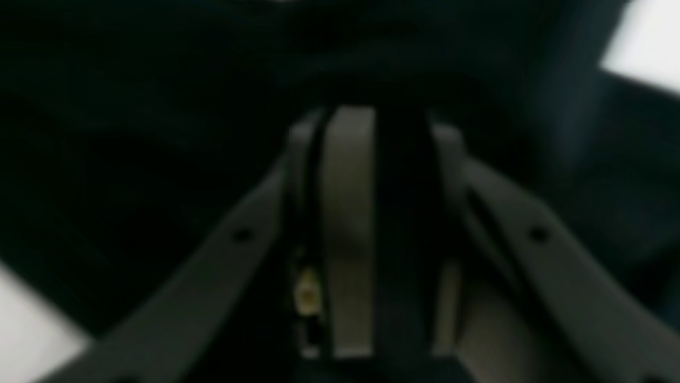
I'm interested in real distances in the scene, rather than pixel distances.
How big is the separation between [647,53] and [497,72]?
4.3 cm

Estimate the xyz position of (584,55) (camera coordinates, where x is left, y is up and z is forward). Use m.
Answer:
(-0.071, 0.040, 0.161)

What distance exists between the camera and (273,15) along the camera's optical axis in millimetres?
204

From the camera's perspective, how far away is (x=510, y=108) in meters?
0.167

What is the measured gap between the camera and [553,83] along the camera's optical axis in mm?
163

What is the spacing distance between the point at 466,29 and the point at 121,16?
135 millimetres

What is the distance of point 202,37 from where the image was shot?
8.42 inches

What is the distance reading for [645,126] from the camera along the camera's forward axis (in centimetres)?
15.6

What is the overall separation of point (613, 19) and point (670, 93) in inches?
1.05

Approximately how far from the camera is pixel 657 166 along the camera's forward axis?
0.506ft

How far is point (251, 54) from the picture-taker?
0.206 metres

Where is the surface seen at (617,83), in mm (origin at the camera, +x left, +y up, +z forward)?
(-80, 31, 158)

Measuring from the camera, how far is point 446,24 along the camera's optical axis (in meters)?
0.176

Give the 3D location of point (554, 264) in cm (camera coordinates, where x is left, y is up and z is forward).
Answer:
(-2.9, -1.0, 7.5)

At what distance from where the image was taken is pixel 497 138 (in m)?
0.170
